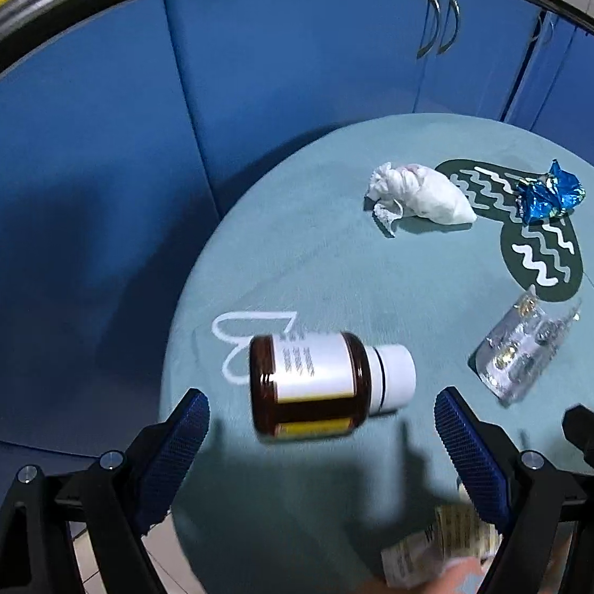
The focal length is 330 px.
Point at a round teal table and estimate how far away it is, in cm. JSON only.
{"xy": [375, 287], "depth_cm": 18.5}
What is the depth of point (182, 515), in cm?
12.7
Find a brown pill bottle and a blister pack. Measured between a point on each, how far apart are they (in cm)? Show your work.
Brown pill bottle: at (322, 383), depth ~ 11.7 cm
Blister pack: at (525, 346), depth ~ 15.7 cm
Offset across the image ~ 11.3 cm
Depth offset = 15.7 - 11.7 = 4.0 cm
Total distance = sqrt(offset across the image**2 + depth offset**2) = sqrt(11.3**2 + 4.0**2) = 12.0 cm
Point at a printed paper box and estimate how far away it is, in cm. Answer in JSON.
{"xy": [439, 548], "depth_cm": 11.3}
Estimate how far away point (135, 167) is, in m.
0.196
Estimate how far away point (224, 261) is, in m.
0.193
